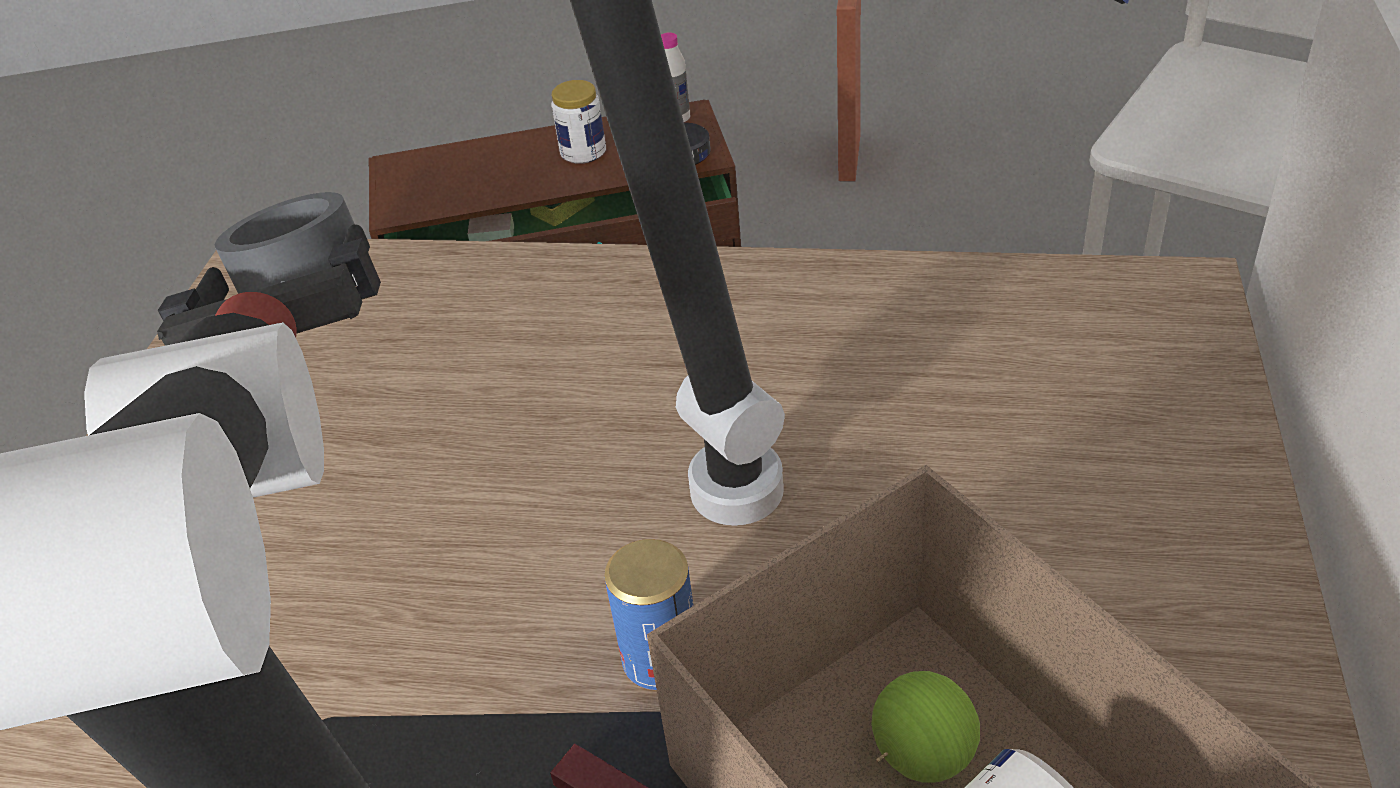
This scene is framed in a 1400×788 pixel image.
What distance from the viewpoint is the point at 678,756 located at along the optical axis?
975 mm

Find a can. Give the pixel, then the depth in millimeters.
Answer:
(645, 599), 982 millimeters

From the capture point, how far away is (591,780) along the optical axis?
38.69 inches

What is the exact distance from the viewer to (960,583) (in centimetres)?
102.0

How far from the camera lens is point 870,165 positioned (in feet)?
9.113

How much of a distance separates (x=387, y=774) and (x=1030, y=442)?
0.660 metres

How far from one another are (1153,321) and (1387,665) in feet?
1.516

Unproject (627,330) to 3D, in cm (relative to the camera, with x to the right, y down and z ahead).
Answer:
(-8.0, -7.0, 141.3)

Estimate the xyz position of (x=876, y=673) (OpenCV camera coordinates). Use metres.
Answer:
(0.145, 0.230, 1.054)

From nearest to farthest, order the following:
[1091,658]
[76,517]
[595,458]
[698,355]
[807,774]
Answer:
[76,517], [1091,658], [807,774], [698,355], [595,458]

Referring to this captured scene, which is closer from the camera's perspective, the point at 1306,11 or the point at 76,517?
the point at 76,517

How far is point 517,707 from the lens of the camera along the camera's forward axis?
1.062 meters

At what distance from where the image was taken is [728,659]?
3.170ft

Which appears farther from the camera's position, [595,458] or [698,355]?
[595,458]

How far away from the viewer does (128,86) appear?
3331mm

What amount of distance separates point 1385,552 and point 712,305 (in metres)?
0.565

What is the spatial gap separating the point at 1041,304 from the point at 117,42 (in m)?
2.935

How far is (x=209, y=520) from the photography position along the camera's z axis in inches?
16.95
